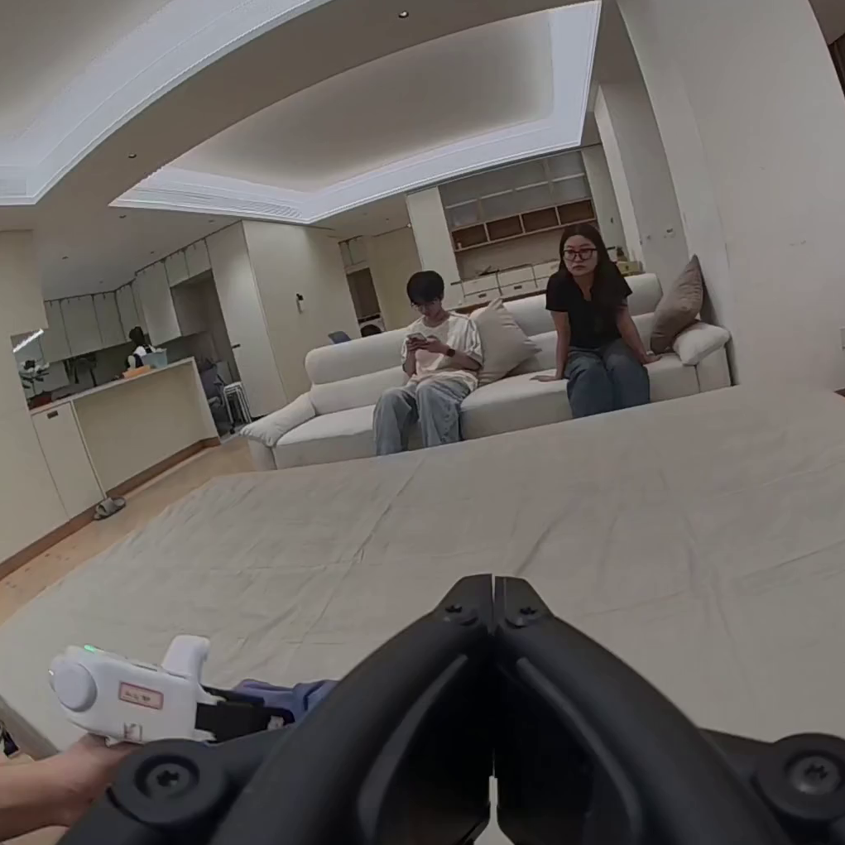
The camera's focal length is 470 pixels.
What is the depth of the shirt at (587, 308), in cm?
222.2
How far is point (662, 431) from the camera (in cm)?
103.8
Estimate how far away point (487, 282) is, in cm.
589.6
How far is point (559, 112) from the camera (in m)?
4.669
